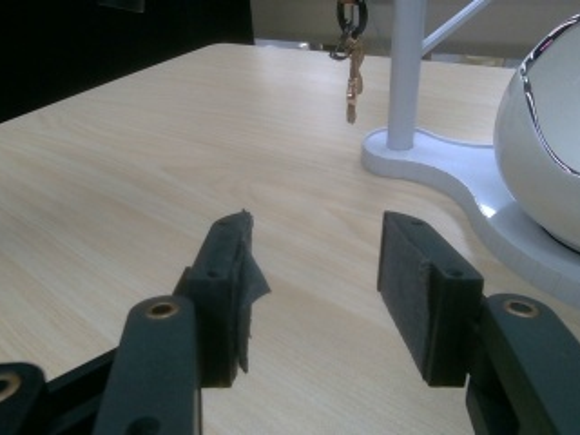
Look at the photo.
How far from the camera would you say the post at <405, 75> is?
27.0 centimetres.
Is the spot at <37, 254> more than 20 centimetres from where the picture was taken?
Yes.
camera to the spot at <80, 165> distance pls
35.9 centimetres.
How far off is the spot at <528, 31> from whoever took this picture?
145.2 centimetres.
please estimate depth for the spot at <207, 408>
16.7 centimetres.
